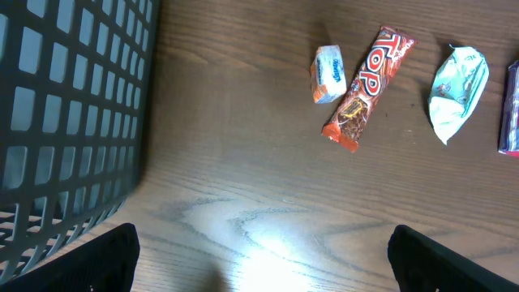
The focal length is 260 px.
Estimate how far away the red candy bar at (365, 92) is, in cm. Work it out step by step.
Real size ~ 16.7 cm
Edge pixels: (337, 142), (401, 32)
Size in pixels = sqrt((401 - 337)**2 + (142 - 32)**2) = 127 px
Depth = focal length * real size / size in pixels = 260 * 16.7 / 127 = 34.2 cm
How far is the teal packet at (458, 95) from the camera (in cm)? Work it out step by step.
Real size ~ 5.5 cm
Edge pixels: (434, 83), (476, 104)
Size in pixels = sqrt((476 - 434)**2 + (104 - 83)**2) = 47 px
Depth = focal length * real size / size in pixels = 260 * 5.5 / 47 = 30.4 cm
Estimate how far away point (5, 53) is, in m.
0.14
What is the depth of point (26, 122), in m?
0.16
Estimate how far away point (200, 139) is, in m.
0.37
